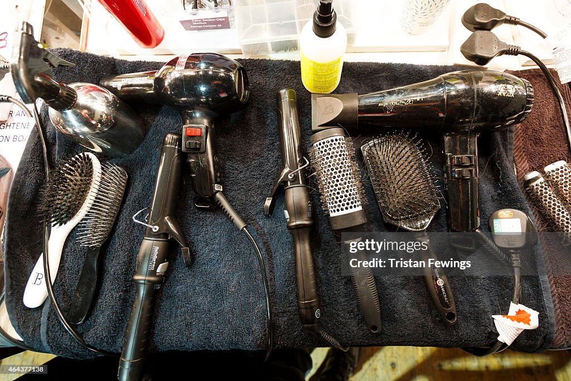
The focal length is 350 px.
**As seen in the photo, which lies farther from the camera: the spot at pixel 252,172 or the silver round brush at 346,207?
(A) the spot at pixel 252,172
(B) the silver round brush at 346,207**
A

**Give me the range from the camera to the black hair dryer at 444,115.
(A) 16.7 inches
(B) 25.5 inches
(C) 38.8 inches**
A

**How far is the black hair dryer at 444,115 from the silver round brush at 346,207?
(A) 4.0 inches
(B) 6.5 inches
(C) 10.5 inches**
B

**Judging from the image, how far is the spot at pixel 252,172 from the curling iron clamp at 298,212?
(A) 1.9 inches
(B) 9.3 inches
(C) 4.2 inches
(D) 20.4 inches**
C

**Please compute the straight-line distance between the oval cushion brush at 409,203 and the spot at pixel 119,320.
(A) 26.3 inches
(B) 15.4 inches**
B

**distance camera the curling iron clamp at 298,212
(A) 16.1 inches
(B) 33.9 inches**
A

